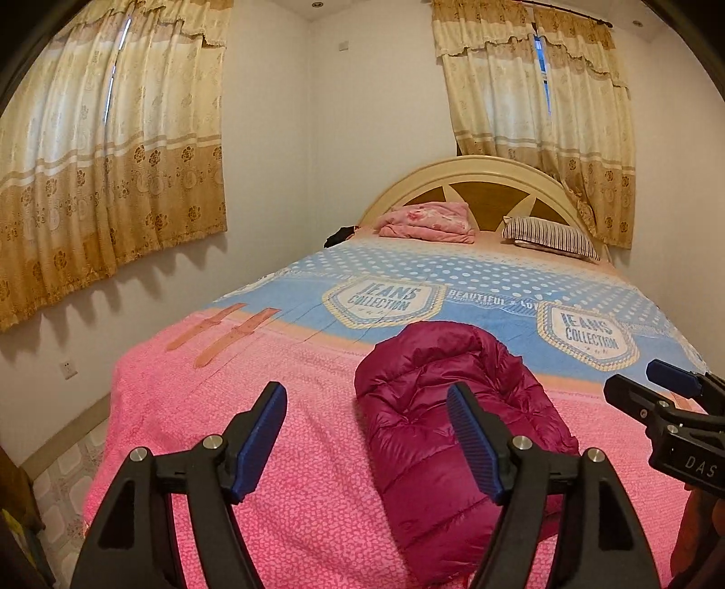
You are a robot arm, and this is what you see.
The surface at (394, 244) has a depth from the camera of 53.7 in.
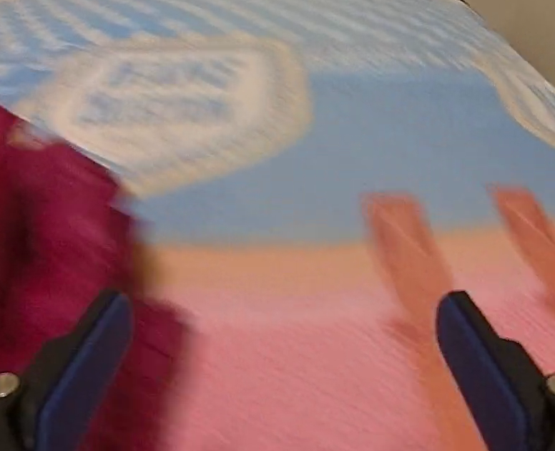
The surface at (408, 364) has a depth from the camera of 9.9 in.
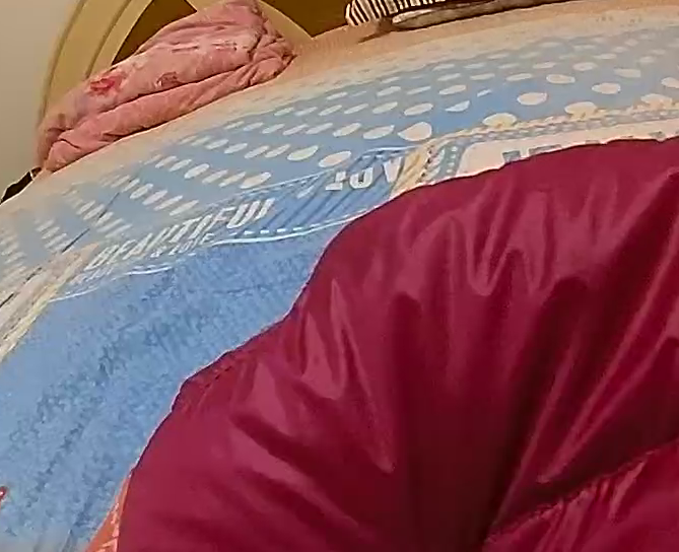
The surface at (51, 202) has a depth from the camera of 35.9 in.
